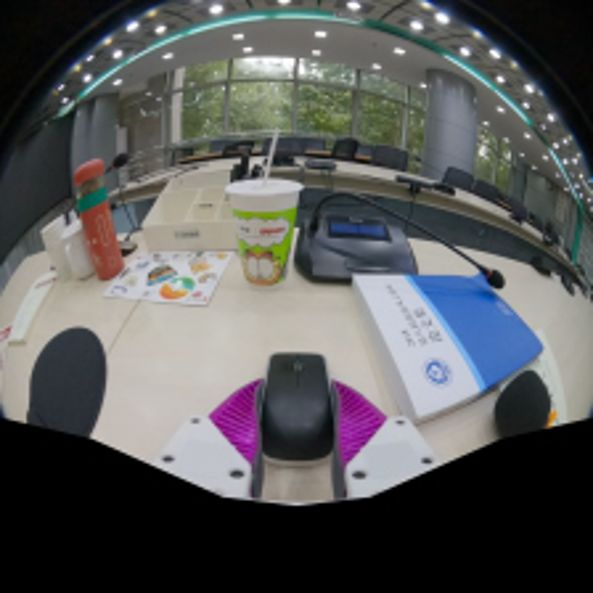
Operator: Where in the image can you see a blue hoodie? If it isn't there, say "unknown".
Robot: unknown
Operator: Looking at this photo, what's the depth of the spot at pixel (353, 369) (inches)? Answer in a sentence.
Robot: The distance between the camera and the spot at pixel (353, 369) comes out to 8.7 inches.
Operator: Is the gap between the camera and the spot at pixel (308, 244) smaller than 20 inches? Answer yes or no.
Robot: yes
